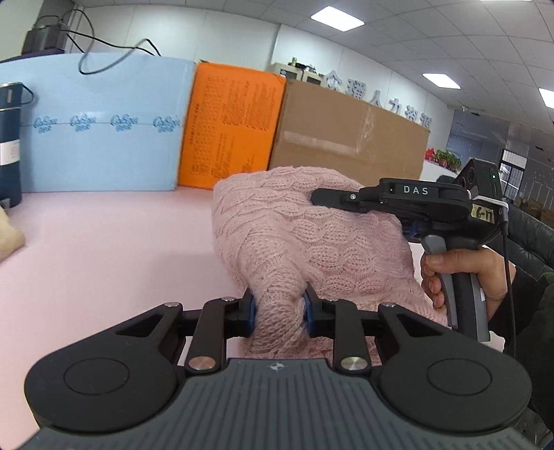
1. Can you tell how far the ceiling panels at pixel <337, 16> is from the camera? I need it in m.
around 2.60 m
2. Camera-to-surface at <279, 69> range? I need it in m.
around 3.35 m
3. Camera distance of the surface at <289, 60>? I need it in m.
around 3.60 m
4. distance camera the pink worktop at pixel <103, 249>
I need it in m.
around 0.28 m
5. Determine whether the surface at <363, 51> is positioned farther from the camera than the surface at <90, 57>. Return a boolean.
true
